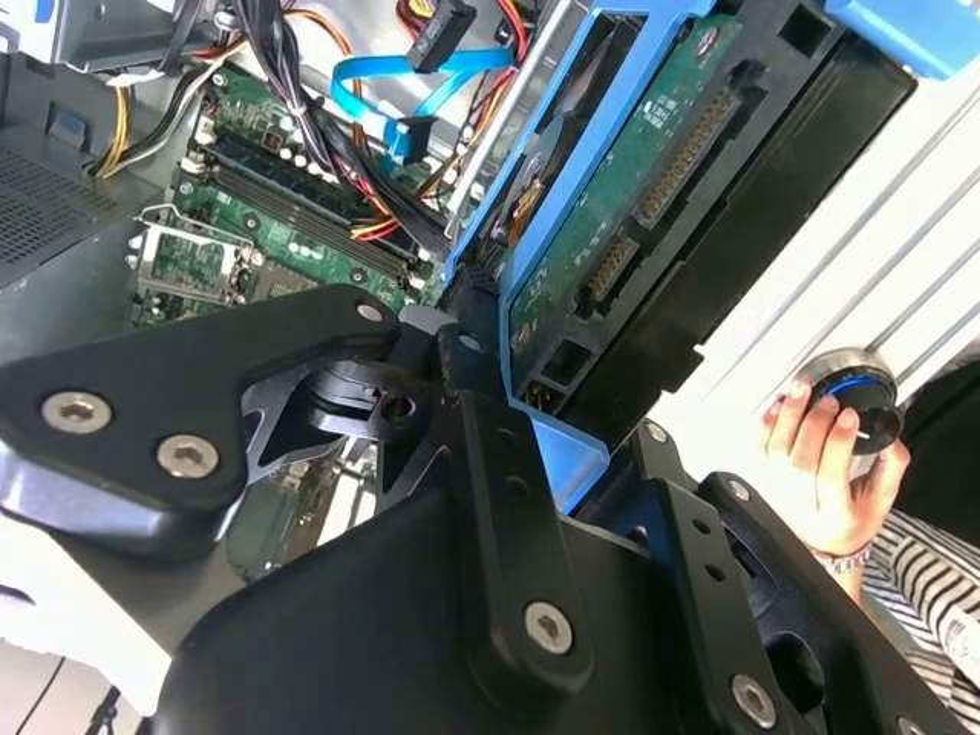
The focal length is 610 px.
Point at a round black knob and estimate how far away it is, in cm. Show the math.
Location: (852, 375)
Endpoints: (821, 356), (896, 437)
Span in pixels = √((896 − 821)² + (437 − 356)²) = 110 px
Physical span ≈ 7.4 cm
Distance from the camera = focal length × physical span / span in pixels = 610 × 7.4 / 110 = 41.0 cm
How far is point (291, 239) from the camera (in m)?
0.394
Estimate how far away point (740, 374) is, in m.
0.459
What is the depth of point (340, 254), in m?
0.399
